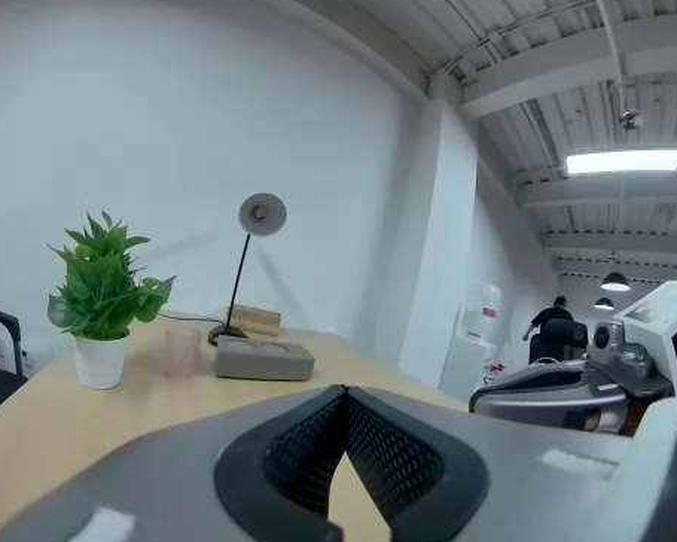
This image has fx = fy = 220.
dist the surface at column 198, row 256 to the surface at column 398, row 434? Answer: Approx. 998 millimeters
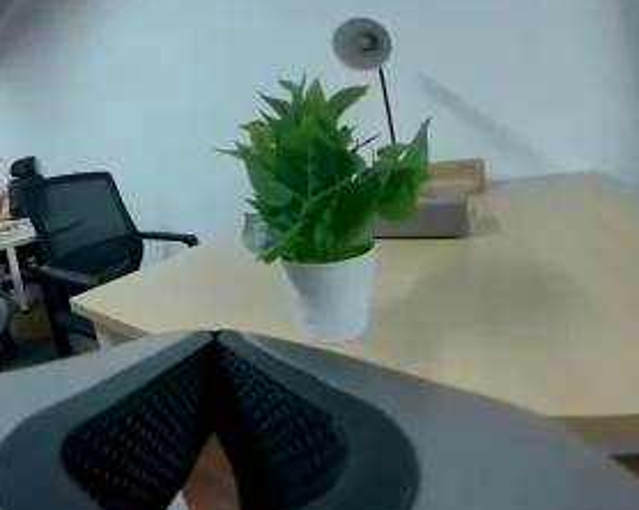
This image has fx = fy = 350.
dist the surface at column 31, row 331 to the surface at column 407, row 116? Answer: Approx. 2320 millimeters
